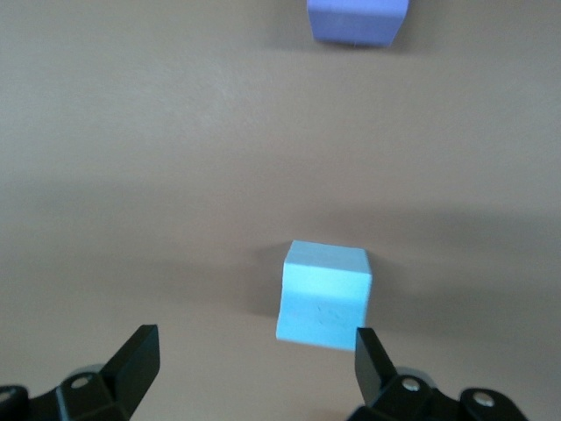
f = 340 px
Gripper vs the purple block at (358, 19) in the camera picture: move up or move down to point straight at it? Up
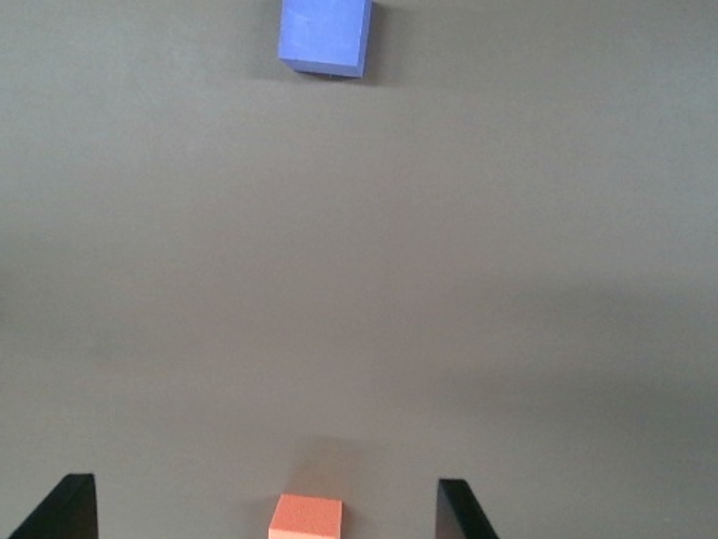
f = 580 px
Gripper vs the purple block in the camera picture: move up or move down to point straight at it? Up
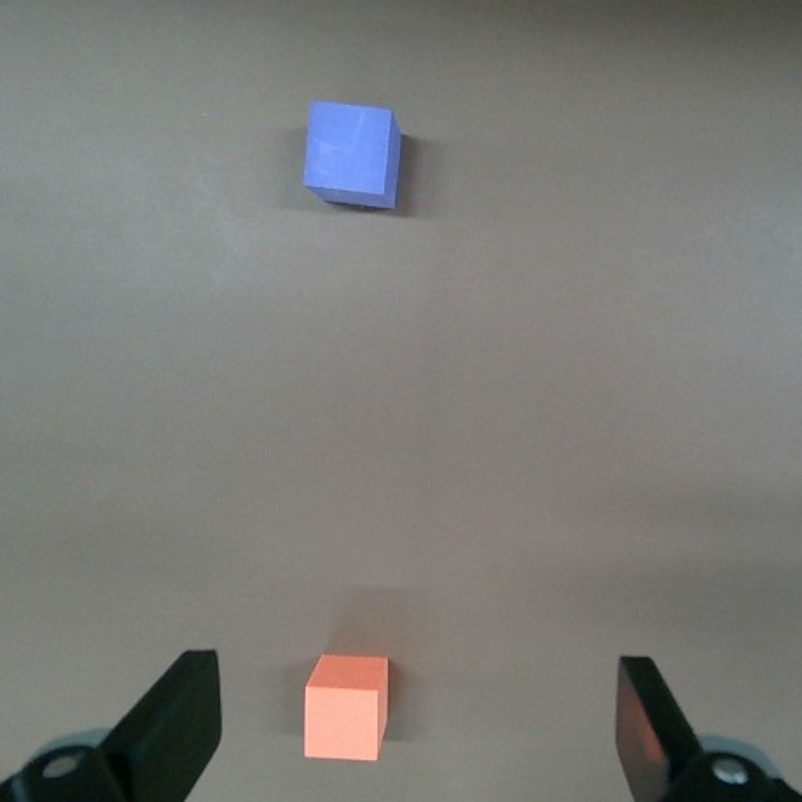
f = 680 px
Gripper vs the purple block at (353, 152) in the camera picture: move up or move down to point straight at it? Up
